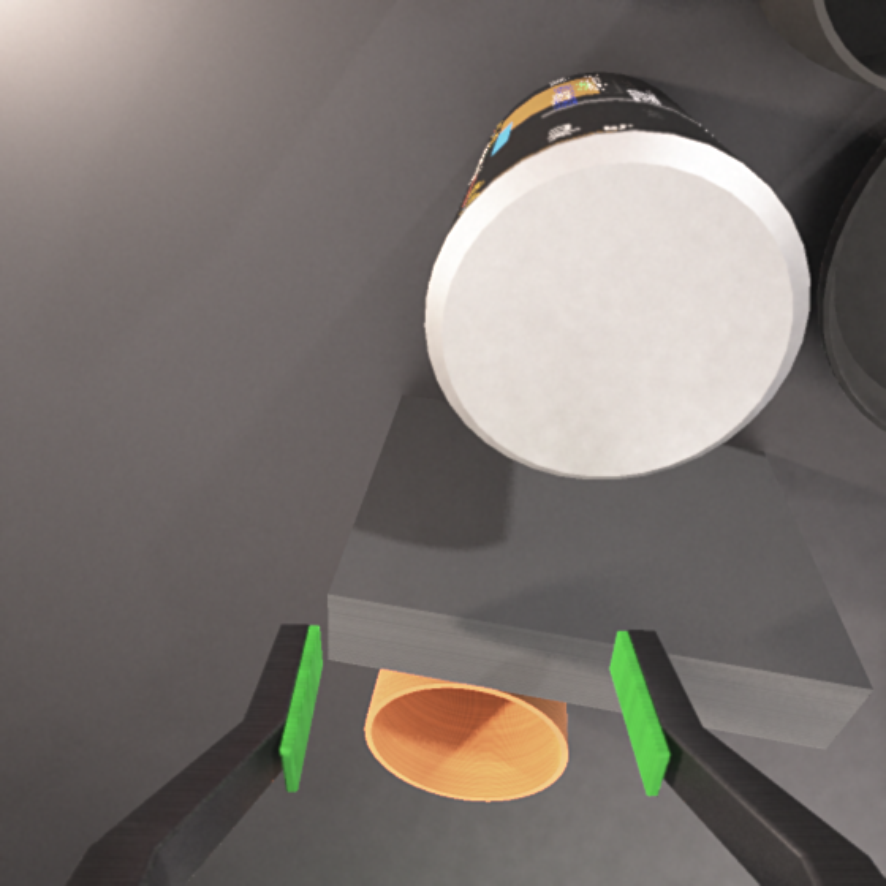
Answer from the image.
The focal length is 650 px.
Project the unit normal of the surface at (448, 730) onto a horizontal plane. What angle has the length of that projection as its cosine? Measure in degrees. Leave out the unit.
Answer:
2
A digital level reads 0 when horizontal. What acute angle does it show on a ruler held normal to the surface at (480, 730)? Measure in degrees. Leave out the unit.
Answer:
3
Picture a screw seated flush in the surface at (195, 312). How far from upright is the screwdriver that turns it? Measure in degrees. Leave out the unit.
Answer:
0
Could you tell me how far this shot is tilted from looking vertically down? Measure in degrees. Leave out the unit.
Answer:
35
